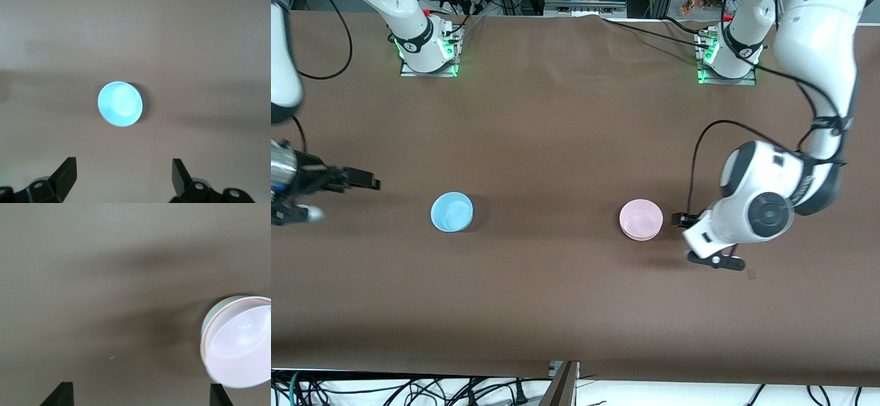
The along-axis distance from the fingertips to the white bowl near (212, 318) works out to 5.1 inches.
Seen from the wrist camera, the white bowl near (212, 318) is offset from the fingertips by 3.1 inches to the right.
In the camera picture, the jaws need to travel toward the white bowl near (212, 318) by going up.
